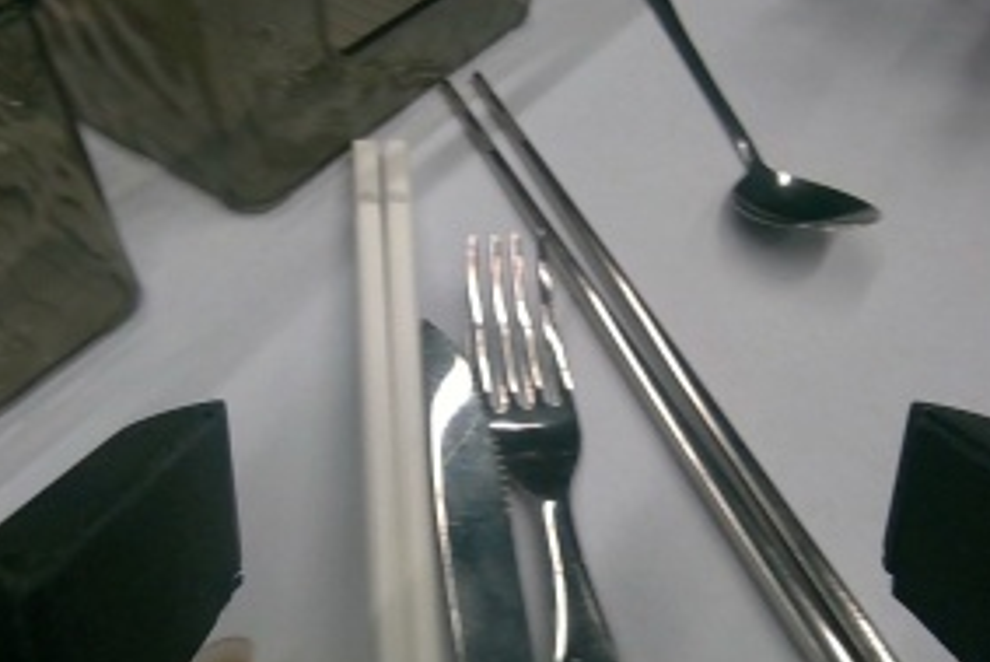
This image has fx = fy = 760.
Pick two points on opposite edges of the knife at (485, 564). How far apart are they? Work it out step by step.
Real size ≈ 1.4 cm
Edges: (445, 572), (514, 559)
Apparent size = √((514 − 445)² + (572 − 559)²) = 70 px
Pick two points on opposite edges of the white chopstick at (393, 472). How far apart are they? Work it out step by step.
Real size ≈ 1.4 cm
Edges: (364, 474), (427, 471)
Apparent size = √((427 − 364)² + (474 − 471)²) = 63 px
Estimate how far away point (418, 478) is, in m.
0.168
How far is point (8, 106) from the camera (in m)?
0.135
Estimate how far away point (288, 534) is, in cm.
15.9
